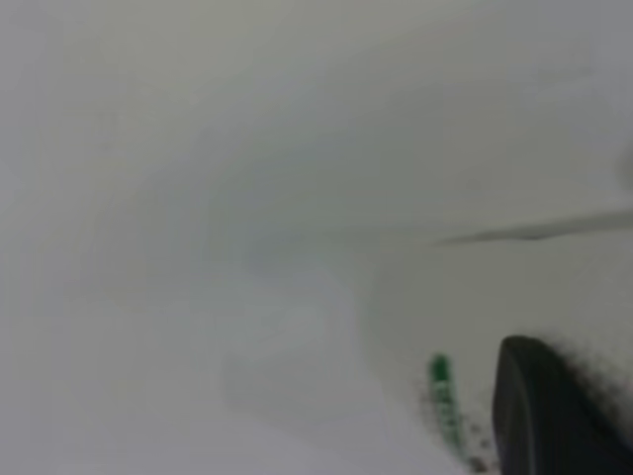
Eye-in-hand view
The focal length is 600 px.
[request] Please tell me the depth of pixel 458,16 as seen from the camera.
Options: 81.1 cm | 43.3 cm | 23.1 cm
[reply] 23.1 cm
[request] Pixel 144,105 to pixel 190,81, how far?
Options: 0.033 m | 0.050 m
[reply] 0.033 m
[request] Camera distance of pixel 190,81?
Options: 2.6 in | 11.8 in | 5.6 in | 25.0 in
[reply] 11.8 in
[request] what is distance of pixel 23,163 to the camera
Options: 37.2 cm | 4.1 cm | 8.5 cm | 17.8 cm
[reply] 37.2 cm
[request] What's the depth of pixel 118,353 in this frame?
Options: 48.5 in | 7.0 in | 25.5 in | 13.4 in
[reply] 13.4 in
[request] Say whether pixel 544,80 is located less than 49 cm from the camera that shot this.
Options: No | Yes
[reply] Yes
